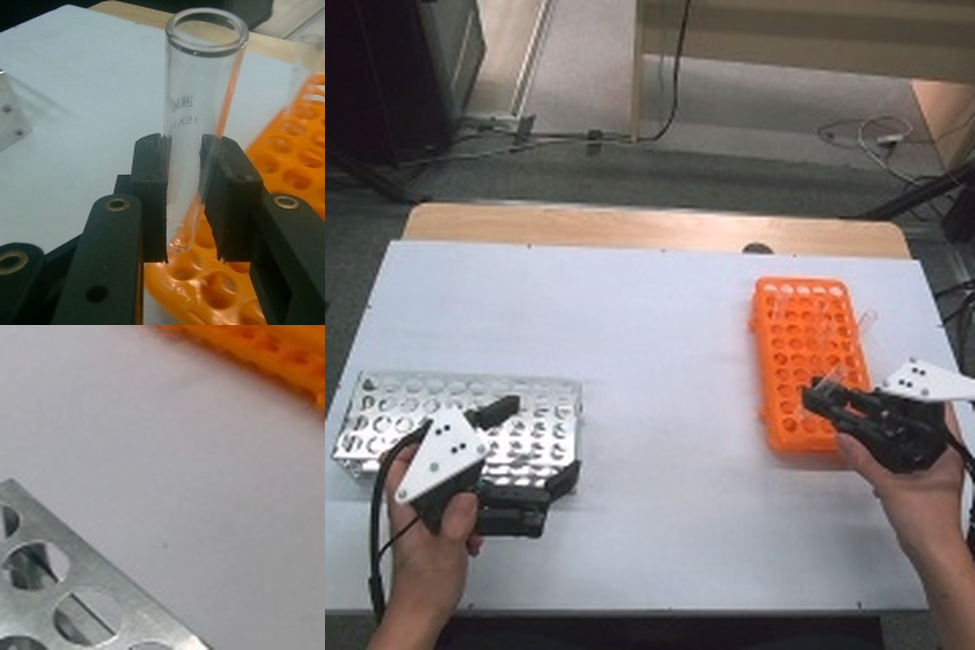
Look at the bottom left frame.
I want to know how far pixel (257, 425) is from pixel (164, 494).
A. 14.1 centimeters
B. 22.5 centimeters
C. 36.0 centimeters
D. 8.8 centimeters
D. 8.8 centimeters
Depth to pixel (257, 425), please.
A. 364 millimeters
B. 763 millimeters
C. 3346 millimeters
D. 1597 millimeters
A. 364 millimeters
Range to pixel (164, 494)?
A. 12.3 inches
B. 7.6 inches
A. 12.3 inches
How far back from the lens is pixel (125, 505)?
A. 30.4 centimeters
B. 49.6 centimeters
A. 30.4 centimeters
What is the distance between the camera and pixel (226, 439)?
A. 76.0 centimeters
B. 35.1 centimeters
B. 35.1 centimeters
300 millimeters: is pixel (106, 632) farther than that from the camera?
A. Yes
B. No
B. No
